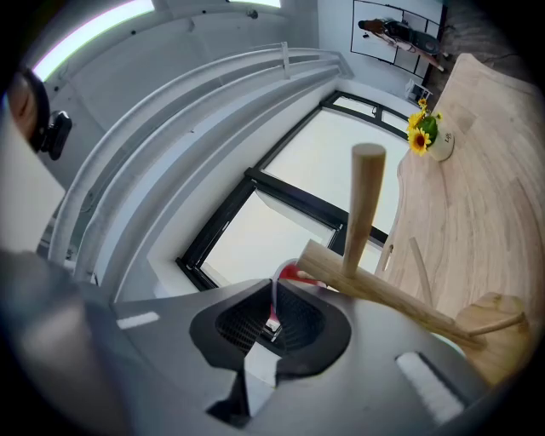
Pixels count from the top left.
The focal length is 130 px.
Depth estimate for the spot at <263, 219>, please.
0.957 m
Is the spot at <376, 140> nearer to the point the photo was taken from than the spot at <321, 232>? True or false?
False
Which is the more distant of the spot at <244, 220> and the spot at <324, 258>?
The spot at <244, 220>
Find the depth of the spot at <174, 269>.
0.704 m
Camera distance of the spot at <288, 187>?
0.920 m
How far is the spot at <288, 187> away from the spot at <244, 220>?
0.410 m
How far apart, point to point, are the spot at <376, 140> and the spot at <263, 219>?
1.550 m
